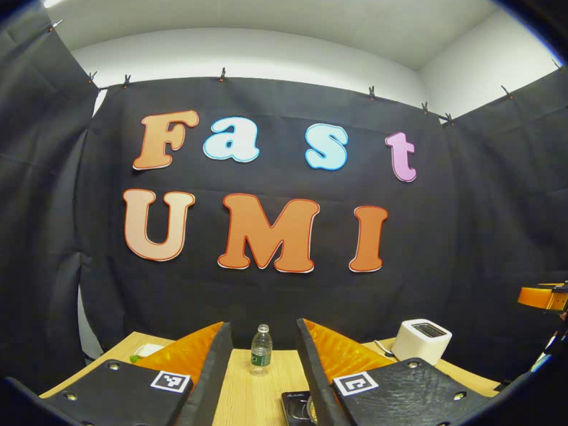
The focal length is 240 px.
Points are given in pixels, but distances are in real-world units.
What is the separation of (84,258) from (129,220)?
31.3cm

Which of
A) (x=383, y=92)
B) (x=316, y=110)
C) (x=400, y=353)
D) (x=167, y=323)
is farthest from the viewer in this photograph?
(x=383, y=92)

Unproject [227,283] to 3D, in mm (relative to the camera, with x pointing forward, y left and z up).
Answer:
(807, 206, -300)

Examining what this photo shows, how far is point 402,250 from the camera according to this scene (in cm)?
90.3

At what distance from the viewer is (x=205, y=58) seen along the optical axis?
0.950m

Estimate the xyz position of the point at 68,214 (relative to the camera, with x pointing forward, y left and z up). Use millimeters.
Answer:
(651, 894, -9)

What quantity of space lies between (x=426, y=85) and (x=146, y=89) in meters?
1.817

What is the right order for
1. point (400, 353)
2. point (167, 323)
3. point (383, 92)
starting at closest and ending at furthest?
point (400, 353)
point (167, 323)
point (383, 92)

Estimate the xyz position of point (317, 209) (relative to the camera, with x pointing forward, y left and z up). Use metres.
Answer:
(0.882, -0.128, 0.017)

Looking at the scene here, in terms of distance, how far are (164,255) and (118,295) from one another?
1.112 ft

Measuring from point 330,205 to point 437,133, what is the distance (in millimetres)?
770

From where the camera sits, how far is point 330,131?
3.020 feet

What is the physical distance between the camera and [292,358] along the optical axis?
2.288 ft

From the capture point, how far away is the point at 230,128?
853 millimetres

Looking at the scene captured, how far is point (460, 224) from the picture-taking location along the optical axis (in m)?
0.835

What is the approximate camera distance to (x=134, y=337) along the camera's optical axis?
2.099 feet

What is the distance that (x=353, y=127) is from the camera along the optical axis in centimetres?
94.3

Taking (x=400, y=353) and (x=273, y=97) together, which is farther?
(x=273, y=97)

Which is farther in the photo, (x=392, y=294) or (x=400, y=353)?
(x=392, y=294)

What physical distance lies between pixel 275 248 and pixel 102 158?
851mm

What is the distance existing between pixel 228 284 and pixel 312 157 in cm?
64.9

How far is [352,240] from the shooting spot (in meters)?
0.904

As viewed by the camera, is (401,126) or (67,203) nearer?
(67,203)
